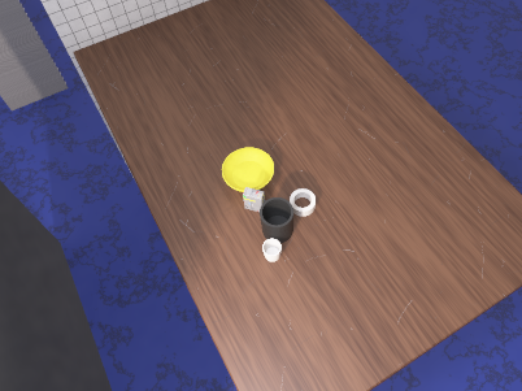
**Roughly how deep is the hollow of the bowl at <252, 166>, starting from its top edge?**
Approximately 20 mm.

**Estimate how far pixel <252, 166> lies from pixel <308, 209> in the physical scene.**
Approximately 146 mm.

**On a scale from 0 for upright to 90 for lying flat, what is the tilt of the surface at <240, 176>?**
Approximately 89°.

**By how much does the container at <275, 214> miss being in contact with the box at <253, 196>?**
Approximately 14 mm.

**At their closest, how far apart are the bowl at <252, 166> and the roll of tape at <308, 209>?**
Approximately 47 mm.

